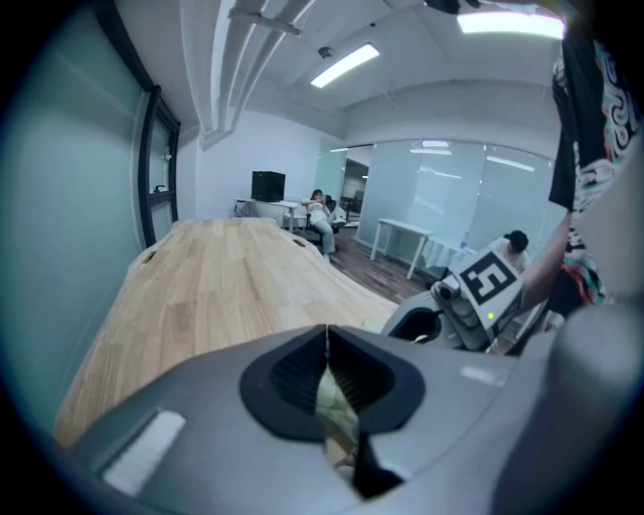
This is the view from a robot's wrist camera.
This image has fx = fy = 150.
Operator: How far apart, point to point, are the dark monitor located at (268, 185) and the seated person located at (320, 210) (centimetres)? No need to be exact.
Robot: ~100 centimetres
Operator: Say which is nearer to the lens: the seated person located at (320, 210) or the dark monitor located at (268, 185).
Robot: the dark monitor
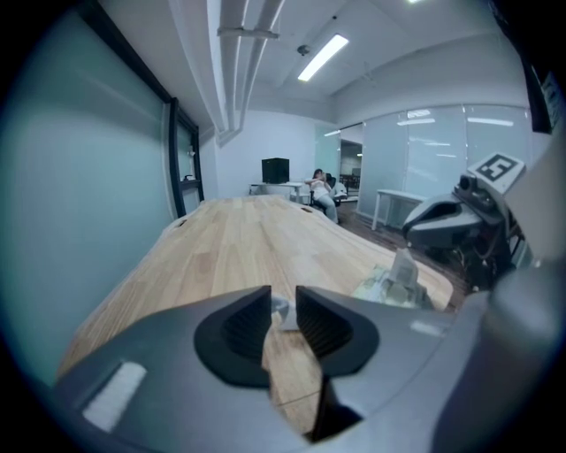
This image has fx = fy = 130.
Operator: How far apart, point to point, are point (323, 139) and point (284, 166) (centimetres)? No need to be exact.
Robot: ~197 centimetres
Operator: Say which is nearer to the lens: point (248, 274) or point (317, 258).
Robot: point (248, 274)
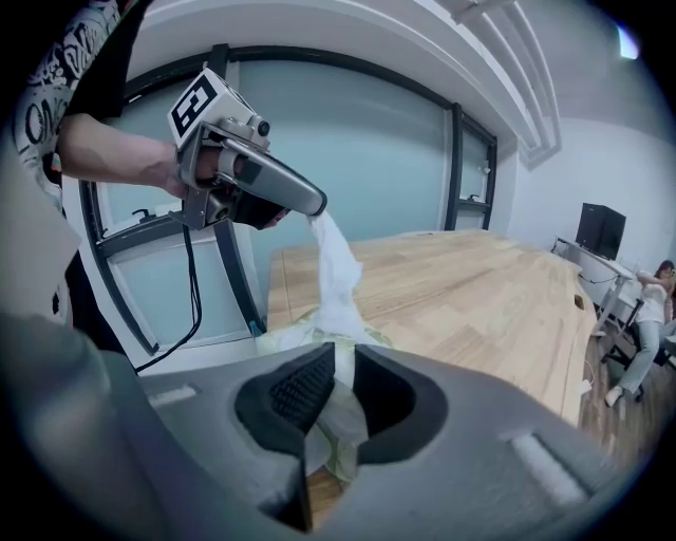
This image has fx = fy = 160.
Operator: How far apart, point to point, are the white wet wipe located at (339, 263) and the light wooden table located at (474, 305) (centimetres)? No need to be exact.
Robot: ~28 centimetres
Operator: Say which is nearer to the lens: the white wet wipe located at (339, 263) or point (223, 353).
Robot: the white wet wipe located at (339, 263)
